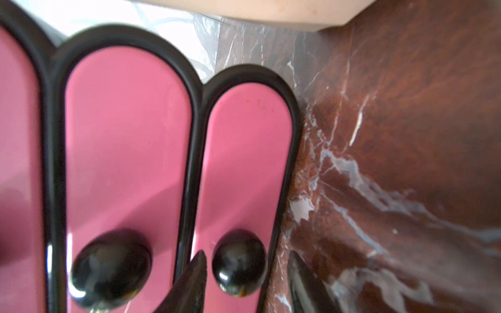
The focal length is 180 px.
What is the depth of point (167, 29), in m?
0.574
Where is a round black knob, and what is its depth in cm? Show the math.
Location: (239, 258)
Edges: (212, 256), (266, 270)
Span in the image = sqrt((266 - 212)**2 + (270 - 256)**2) = 56 px
Actual span ~ 2.9 cm
Depth = focal length * actual span / span in the image = 180 * 2.9 / 56 = 9.3 cm
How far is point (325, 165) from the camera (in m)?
0.091
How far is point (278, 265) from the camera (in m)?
0.121
